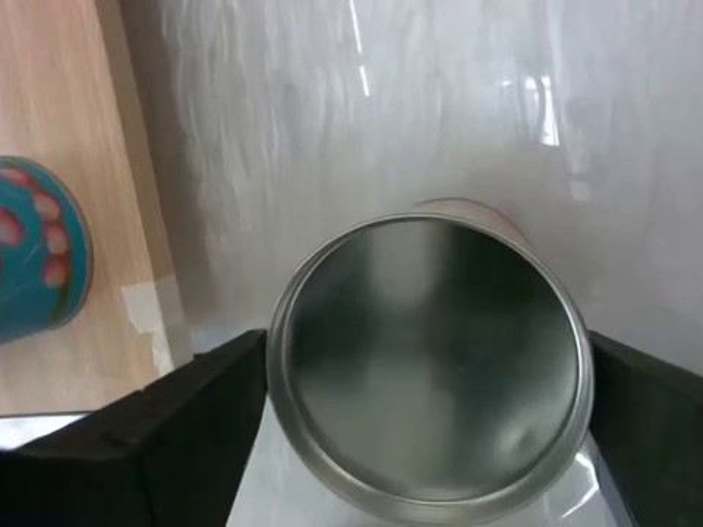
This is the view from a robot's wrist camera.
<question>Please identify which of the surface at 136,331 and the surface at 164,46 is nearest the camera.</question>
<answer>surface at 136,331</answer>
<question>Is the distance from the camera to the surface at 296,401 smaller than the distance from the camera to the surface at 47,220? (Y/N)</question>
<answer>Y</answer>
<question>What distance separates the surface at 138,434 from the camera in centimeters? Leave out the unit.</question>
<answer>6.2</answer>
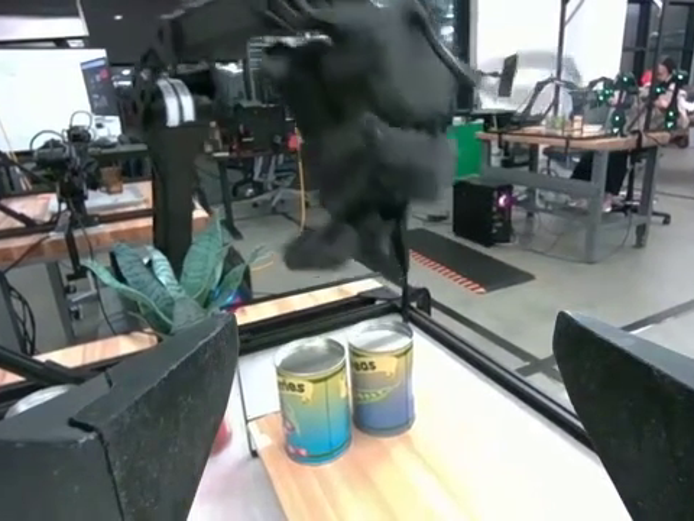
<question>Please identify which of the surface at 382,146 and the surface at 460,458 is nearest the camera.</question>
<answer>surface at 382,146</answer>
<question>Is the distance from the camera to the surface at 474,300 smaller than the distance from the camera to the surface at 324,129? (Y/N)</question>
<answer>N</answer>
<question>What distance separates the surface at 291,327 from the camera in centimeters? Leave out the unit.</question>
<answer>80.5</answer>
